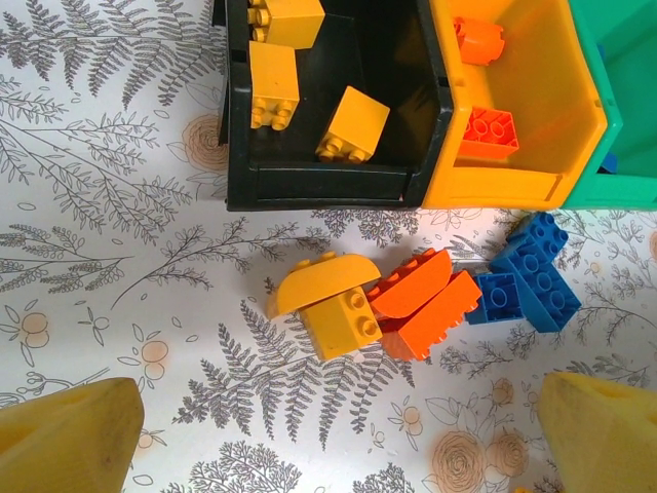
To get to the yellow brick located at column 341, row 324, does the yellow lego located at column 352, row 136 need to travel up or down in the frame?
down
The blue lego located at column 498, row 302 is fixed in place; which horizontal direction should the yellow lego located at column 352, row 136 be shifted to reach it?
right
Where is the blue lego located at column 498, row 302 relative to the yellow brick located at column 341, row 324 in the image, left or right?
right
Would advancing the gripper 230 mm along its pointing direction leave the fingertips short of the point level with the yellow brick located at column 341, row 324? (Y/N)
N
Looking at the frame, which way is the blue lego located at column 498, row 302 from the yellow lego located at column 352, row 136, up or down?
down
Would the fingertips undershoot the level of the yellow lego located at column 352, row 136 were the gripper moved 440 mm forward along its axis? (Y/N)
N
